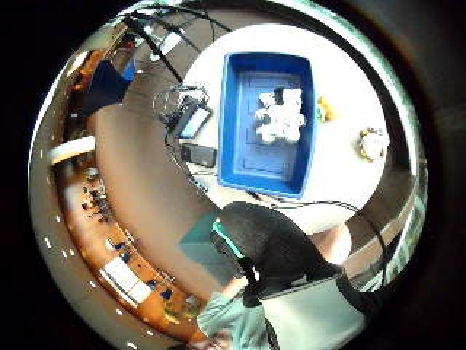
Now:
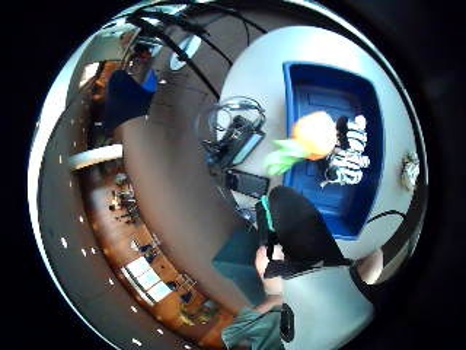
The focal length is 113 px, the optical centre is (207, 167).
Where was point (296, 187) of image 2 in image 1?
[239, 154]
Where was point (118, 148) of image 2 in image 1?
[91, 139]
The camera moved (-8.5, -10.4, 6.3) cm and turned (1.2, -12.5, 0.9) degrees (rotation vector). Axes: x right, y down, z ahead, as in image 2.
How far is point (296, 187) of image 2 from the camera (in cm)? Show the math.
In image 1: (239, 154)
Lens distortion: too large to triangulate
Depth ≈ 29.9 cm
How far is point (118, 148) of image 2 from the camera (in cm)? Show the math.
In image 1: (91, 139)
Lens distortion: too large to triangulate
Depth ≈ 295.6 cm
